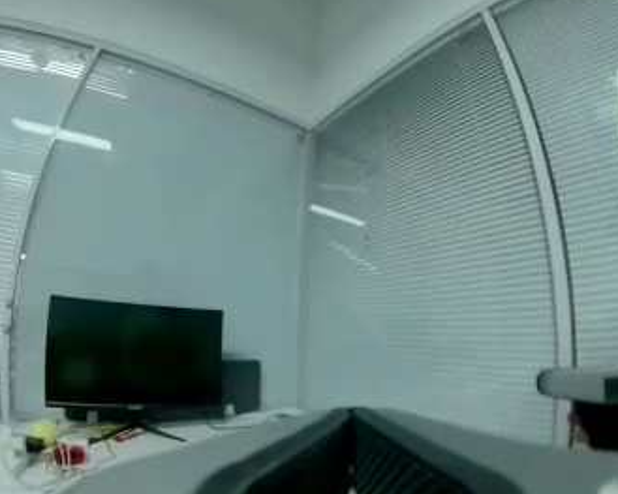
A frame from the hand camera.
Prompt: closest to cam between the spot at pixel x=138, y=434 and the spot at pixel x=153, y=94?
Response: The spot at pixel x=138, y=434.

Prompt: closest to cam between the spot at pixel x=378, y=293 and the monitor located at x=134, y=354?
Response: The monitor located at x=134, y=354.

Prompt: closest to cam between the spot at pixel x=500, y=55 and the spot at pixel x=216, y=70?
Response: The spot at pixel x=500, y=55.

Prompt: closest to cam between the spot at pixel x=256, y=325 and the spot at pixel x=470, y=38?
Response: The spot at pixel x=470, y=38.

